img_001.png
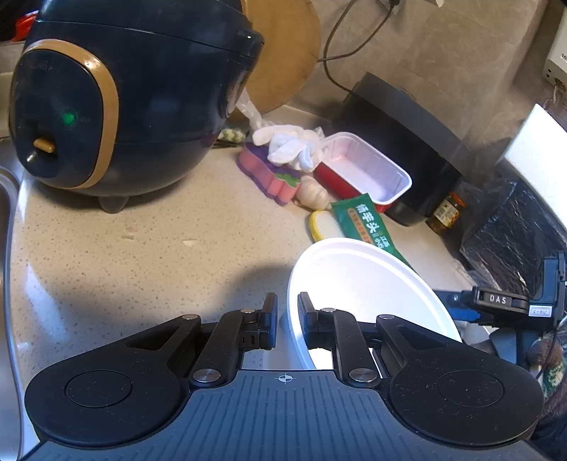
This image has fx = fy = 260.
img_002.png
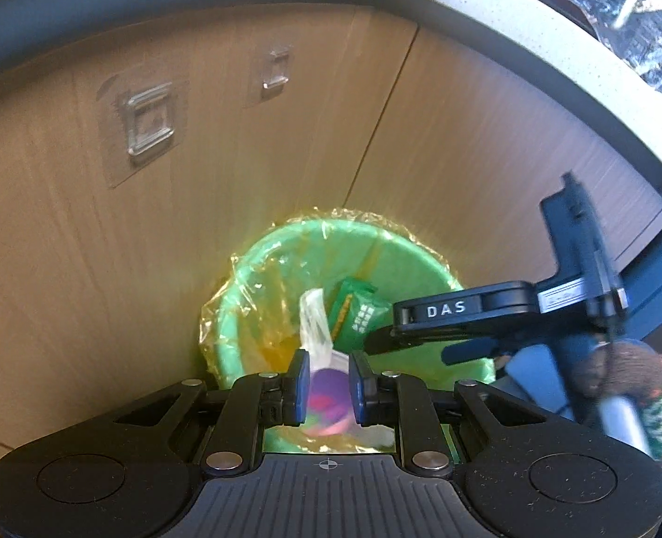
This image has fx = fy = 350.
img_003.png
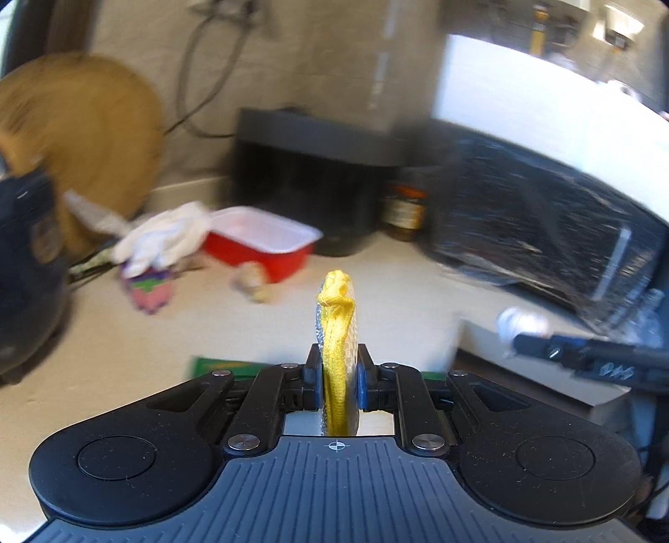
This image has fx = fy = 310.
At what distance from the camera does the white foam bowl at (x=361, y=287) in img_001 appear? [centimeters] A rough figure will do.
It's about 21 cm away.

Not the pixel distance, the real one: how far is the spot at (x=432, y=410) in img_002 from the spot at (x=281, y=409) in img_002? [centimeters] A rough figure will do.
They're about 5 cm apart.

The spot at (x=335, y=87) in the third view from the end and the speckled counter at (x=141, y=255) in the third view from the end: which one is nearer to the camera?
The speckled counter at (x=141, y=255) in the third view from the end.

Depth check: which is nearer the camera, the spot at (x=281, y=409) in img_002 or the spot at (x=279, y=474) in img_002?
It's the spot at (x=279, y=474) in img_002.

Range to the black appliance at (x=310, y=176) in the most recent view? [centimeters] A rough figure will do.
Depth: 49 cm.

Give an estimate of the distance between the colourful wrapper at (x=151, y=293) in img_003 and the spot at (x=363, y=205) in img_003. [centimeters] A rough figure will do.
I'd say 36 cm.

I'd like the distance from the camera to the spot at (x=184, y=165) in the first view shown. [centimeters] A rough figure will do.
21 cm, roughly.

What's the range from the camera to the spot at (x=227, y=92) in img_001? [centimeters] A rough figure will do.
Around 18 cm.

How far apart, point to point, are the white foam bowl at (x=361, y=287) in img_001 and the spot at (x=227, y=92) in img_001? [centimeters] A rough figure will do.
About 19 cm.

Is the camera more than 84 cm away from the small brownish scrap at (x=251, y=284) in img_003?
no

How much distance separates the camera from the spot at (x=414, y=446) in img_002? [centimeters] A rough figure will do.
Estimated at 7 cm.

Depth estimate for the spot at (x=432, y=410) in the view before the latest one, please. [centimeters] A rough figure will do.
8 cm or so.

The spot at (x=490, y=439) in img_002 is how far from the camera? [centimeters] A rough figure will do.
Roughly 6 cm.

